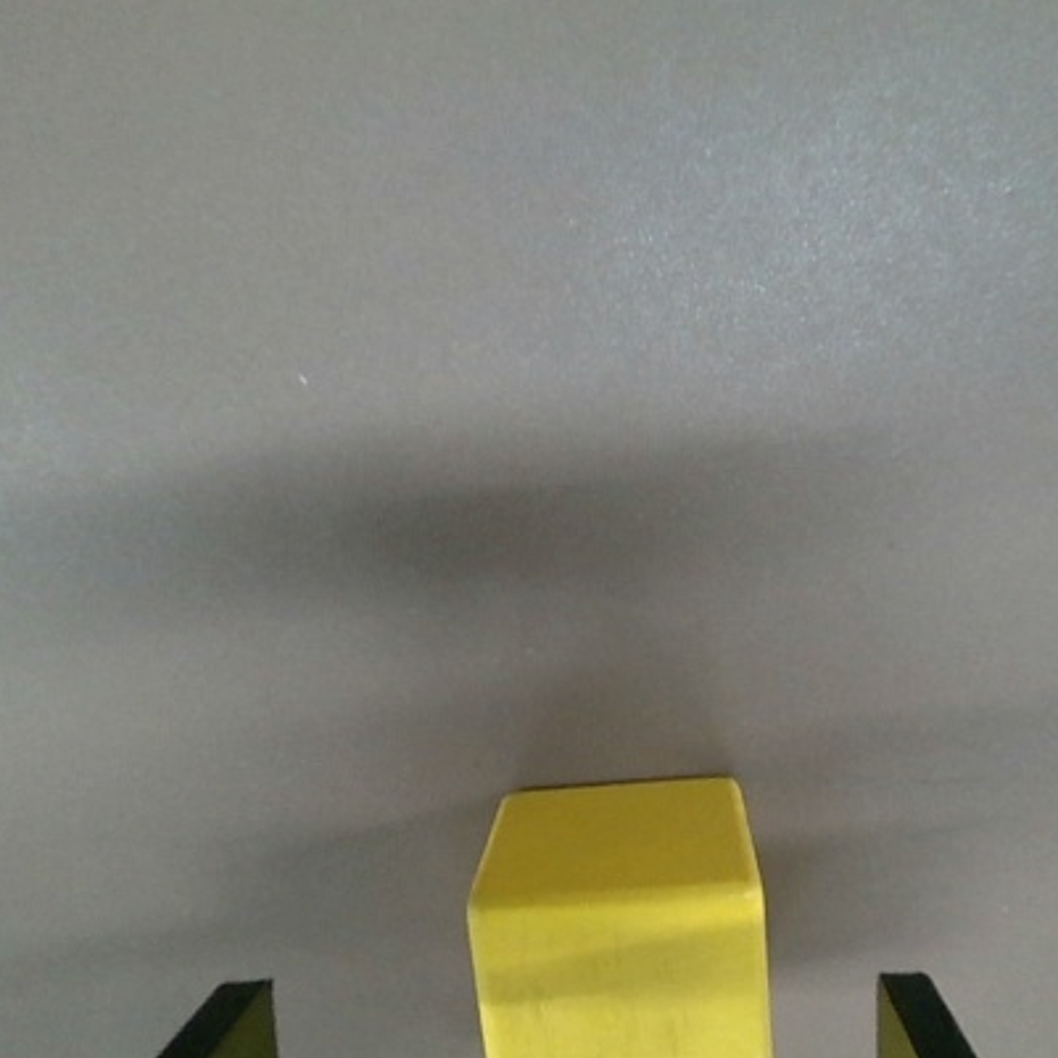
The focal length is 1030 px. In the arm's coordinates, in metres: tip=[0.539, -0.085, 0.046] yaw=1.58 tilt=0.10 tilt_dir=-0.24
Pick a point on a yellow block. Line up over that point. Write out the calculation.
Yellow block: pixel (618, 930)
Where the gripper would land: (581, 968)
Error right in the image ~ 0.006 m
Error up in the image ~ 0.007 m
Image right, in the arm's axes = (cos(yaw), sin(yaw)) = (cos(1.58), sin(1.58)) = (-0.009, 1.000)
Image up, in the arm's axes = (-sin(yaw), cos(yaw)) = (-1.000, -0.009)
Move = error right * image right + error up * image up = 0.006 * (-0.009, 1.000) + 0.007 * (-1.000, -0.009) = (-0.007, 0.006) m
Goal = tip + move = (0.539, -0.085) + (-0.007, 0.006) = (0.532, -0.079) m
Distance to move = sqrt((-0.007)**2 + 0.006**2) = 0.009 m
Lined up before moving (within 0.02 m)? 0.009 < 0.02, so yes
